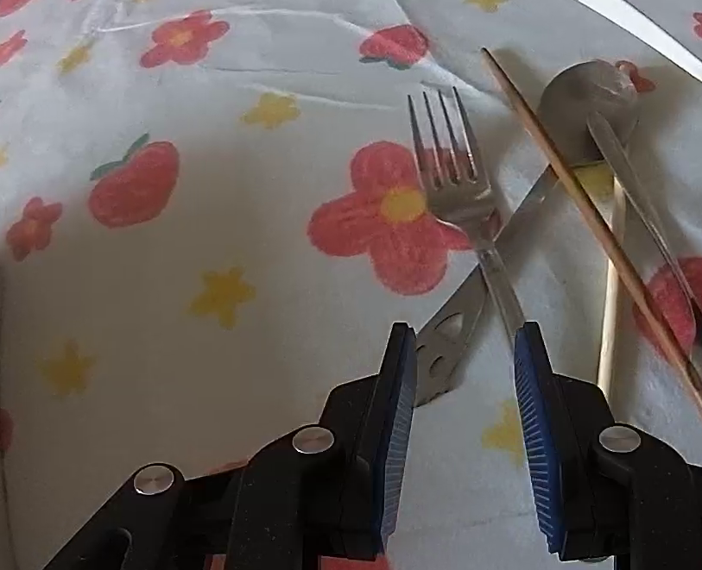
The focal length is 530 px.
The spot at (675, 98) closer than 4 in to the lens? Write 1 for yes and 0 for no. 0
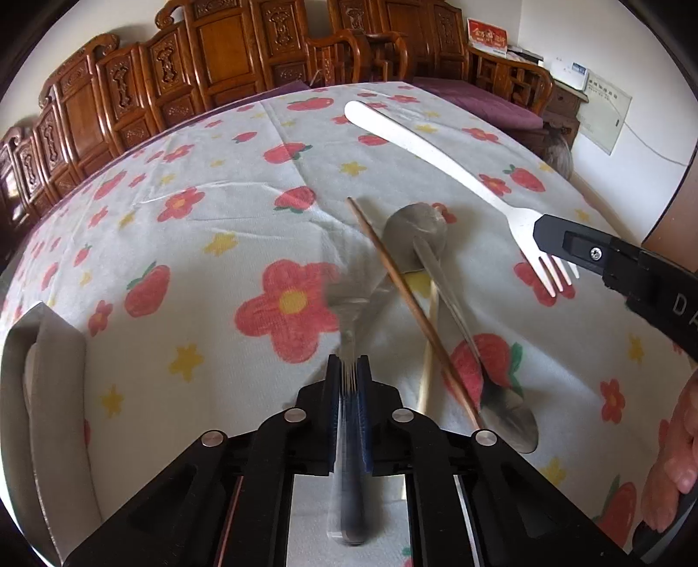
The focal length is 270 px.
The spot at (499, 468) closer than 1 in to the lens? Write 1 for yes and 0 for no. 0
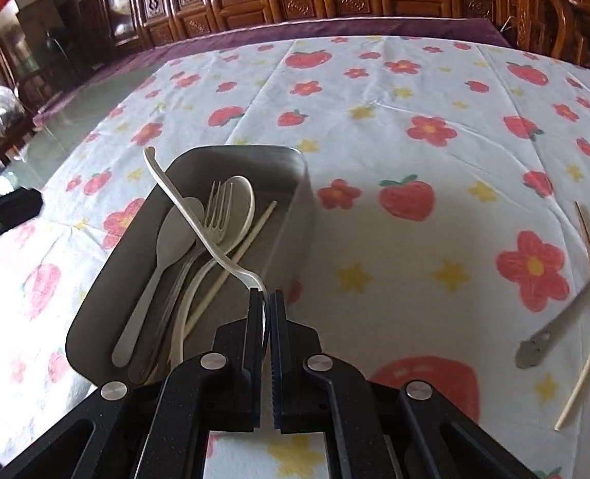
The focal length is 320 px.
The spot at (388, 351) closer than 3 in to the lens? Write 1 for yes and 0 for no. 0
